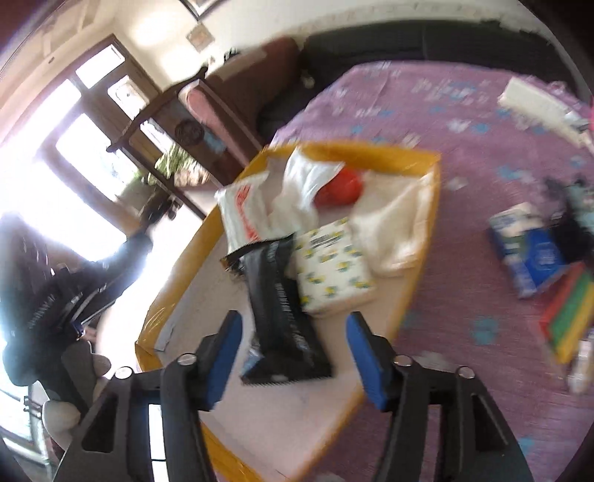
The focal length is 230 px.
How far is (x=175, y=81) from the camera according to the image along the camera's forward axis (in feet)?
6.334

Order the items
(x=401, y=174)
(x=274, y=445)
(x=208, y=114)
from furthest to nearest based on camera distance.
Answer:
(x=208, y=114), (x=401, y=174), (x=274, y=445)

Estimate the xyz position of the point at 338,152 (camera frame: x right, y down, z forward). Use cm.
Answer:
(5.0, -11.5, 23.2)

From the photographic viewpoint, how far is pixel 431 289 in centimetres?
15.4

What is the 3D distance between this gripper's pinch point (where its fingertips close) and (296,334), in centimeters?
3.7

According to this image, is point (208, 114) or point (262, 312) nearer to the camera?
point (262, 312)

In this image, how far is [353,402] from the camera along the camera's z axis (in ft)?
0.347

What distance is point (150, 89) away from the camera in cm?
194.8

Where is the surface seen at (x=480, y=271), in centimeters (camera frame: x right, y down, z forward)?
(15.2, 1.2, 13.9)

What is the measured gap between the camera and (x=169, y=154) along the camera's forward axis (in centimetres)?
178.2

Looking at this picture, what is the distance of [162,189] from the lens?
2.503 meters

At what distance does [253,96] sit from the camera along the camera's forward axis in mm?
1107

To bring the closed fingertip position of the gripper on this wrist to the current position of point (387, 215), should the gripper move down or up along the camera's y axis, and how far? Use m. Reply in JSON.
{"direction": "up", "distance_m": 0.068}

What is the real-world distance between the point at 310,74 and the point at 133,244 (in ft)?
5.386

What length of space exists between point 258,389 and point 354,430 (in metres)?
0.087

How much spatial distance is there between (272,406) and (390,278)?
14.0 centimetres

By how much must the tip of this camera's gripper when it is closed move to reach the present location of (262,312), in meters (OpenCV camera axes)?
(-0.024, 0.005, 0.035)

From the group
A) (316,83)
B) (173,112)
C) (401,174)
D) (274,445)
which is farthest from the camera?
(316,83)

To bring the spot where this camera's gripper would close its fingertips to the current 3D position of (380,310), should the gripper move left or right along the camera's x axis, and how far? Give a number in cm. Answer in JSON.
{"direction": "right", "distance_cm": 6.5}

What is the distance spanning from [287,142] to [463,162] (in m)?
0.266

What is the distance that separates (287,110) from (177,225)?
1600 millimetres

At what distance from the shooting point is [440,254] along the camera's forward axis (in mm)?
163

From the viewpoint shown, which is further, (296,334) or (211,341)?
(296,334)

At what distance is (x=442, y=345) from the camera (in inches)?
5.10

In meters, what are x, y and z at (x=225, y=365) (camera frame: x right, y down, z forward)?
(-0.028, 0.046, 0.085)

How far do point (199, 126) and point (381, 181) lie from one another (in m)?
0.716

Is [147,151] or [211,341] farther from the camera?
[147,151]
